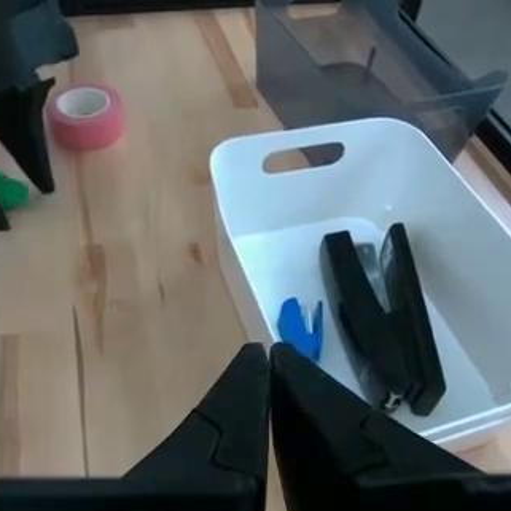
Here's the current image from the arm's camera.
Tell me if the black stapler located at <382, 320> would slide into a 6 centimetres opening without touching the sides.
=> Yes.
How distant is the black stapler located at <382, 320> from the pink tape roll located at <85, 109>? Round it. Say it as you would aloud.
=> Thirty centimetres.
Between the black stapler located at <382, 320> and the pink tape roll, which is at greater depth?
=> The pink tape roll.
